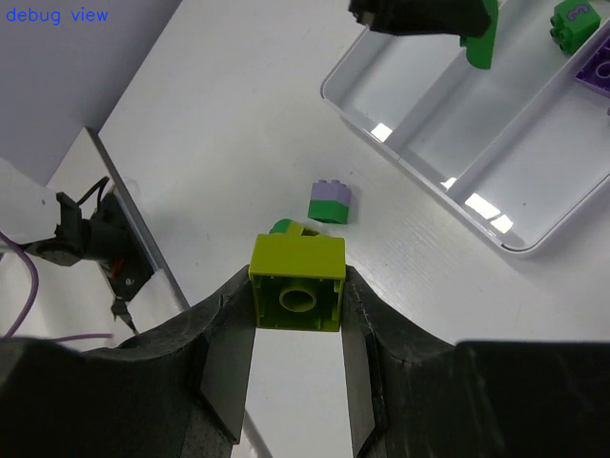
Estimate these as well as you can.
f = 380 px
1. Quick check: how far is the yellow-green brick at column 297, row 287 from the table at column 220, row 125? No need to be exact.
My estimate is 47 centimeters.
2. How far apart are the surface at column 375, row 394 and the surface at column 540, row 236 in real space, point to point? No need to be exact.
Looks like 29 centimeters.
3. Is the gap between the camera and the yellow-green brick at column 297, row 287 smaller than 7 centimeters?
no
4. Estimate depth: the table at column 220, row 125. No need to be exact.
Roughly 55 centimeters from the viewpoint.
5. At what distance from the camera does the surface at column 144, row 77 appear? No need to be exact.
The surface at column 144, row 77 sits about 68 centimeters away.
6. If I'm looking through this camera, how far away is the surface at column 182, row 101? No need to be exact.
That's 60 centimeters.
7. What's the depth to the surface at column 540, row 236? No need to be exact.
29 centimeters from the camera.
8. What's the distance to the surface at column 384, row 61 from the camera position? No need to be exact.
42 centimeters.
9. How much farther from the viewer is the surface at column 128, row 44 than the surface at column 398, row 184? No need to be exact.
Around 31 centimeters deeper.
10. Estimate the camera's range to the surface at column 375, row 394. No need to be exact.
Depth: 6 centimeters.
